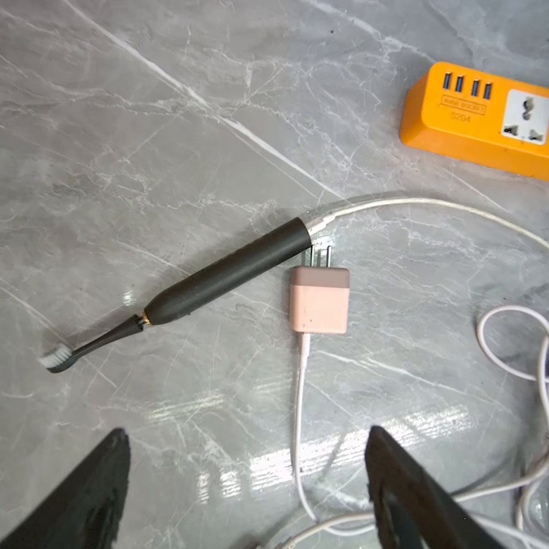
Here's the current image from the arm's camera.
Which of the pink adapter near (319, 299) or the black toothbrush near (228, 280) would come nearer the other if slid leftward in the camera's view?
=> the pink adapter
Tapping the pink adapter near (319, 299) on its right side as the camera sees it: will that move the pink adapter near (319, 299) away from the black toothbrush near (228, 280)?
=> no
